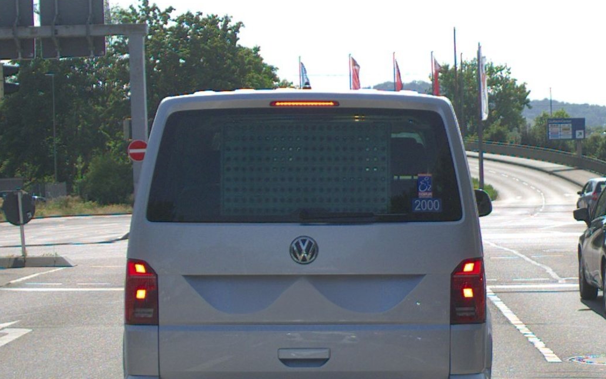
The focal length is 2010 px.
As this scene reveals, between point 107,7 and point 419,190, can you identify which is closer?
point 419,190

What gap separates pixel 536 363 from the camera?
16127mm

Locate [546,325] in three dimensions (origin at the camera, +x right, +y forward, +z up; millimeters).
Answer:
(2430, 20017, -1349)

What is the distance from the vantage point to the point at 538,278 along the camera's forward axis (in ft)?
90.7

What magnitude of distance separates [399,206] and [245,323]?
3.09ft

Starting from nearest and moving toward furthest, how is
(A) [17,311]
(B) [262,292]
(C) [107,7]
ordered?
(B) [262,292] → (A) [17,311] → (C) [107,7]

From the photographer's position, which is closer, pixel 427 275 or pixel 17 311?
pixel 427 275

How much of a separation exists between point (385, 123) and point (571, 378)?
5.59 meters

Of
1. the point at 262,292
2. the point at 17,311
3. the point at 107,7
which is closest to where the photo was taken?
the point at 262,292

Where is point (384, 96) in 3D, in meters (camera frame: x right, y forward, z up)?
(0.41, 10.26, 0.47)

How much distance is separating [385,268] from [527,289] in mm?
15759

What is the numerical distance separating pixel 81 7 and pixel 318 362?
4820 cm

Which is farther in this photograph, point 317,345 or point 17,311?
point 17,311

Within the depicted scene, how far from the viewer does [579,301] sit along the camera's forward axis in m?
23.4

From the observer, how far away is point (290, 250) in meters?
9.80

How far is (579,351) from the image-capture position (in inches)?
682

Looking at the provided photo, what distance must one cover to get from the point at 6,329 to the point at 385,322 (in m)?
10.7

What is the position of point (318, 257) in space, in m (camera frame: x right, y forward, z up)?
(0.07, 9.63, -0.32)

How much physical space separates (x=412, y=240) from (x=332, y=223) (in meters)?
0.40

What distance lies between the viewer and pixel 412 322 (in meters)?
9.79

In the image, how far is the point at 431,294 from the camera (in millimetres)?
9764

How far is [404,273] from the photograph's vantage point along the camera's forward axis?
9.79 meters

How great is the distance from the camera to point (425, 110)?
32.7ft
